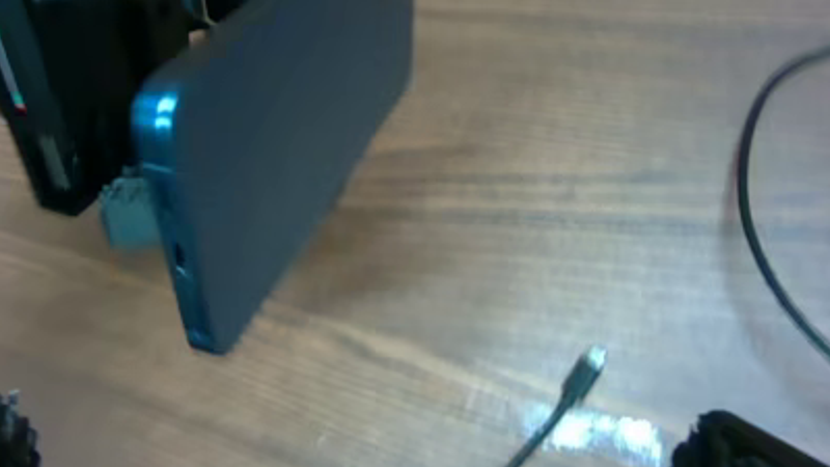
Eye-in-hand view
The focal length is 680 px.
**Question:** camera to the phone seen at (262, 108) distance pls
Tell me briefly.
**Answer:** The range from the camera to the phone seen at (262, 108) is 15.5 cm.

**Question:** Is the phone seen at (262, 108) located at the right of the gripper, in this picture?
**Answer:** no

